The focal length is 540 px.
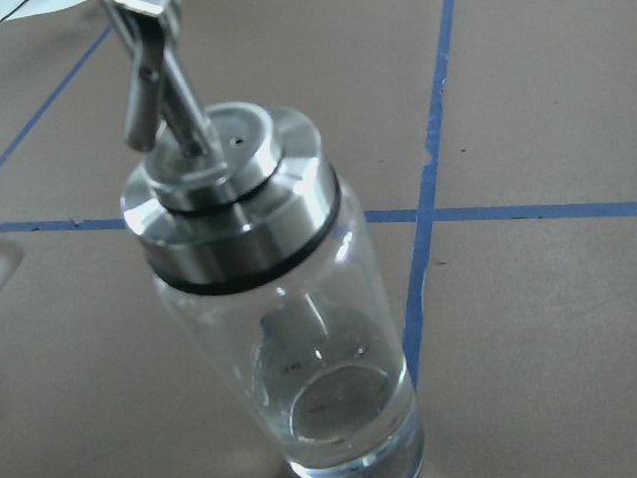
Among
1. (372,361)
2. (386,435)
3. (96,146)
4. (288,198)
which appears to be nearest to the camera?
(288,198)

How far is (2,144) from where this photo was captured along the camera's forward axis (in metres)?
0.518

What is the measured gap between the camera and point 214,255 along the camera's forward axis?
0.117 m

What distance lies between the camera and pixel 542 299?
0.269m

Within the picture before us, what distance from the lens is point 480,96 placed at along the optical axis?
390 millimetres

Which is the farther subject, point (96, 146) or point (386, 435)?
point (96, 146)

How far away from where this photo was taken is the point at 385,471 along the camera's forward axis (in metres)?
0.202

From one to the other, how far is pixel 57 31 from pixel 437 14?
0.480 metres

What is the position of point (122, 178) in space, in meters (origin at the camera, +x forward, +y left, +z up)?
(0.430, 0.157, 0.048)

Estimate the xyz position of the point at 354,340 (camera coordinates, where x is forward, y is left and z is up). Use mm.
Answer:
(154, -11, -29)

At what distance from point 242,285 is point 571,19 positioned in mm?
419

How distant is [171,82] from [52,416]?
0.829ft

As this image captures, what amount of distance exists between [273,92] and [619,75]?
26.3 centimetres

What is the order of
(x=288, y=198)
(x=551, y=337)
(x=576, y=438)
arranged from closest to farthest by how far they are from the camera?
(x=288, y=198), (x=576, y=438), (x=551, y=337)

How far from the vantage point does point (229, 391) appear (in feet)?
0.908

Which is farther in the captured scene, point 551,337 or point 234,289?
point 551,337

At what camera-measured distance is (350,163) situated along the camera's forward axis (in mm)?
376

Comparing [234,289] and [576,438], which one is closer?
[234,289]

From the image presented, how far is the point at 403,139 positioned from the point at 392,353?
0.233 m

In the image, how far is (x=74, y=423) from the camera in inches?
11.28

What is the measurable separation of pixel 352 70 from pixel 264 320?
364 mm

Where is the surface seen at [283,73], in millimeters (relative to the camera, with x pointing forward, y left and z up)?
(480, 31, 147)

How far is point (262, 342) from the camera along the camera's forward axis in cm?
13.8
